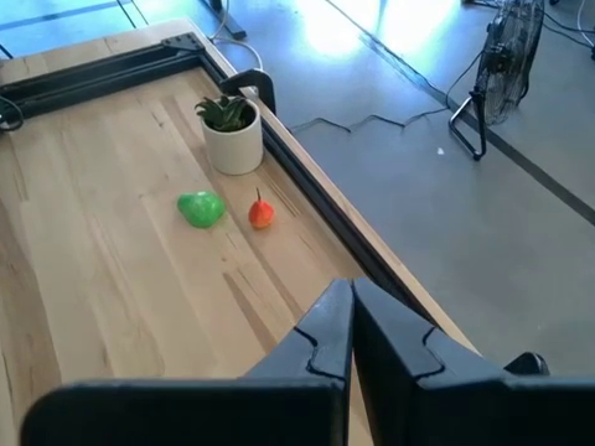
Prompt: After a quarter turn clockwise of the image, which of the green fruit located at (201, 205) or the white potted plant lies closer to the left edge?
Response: the green fruit

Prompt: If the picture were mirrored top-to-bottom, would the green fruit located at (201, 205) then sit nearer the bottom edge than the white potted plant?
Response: no

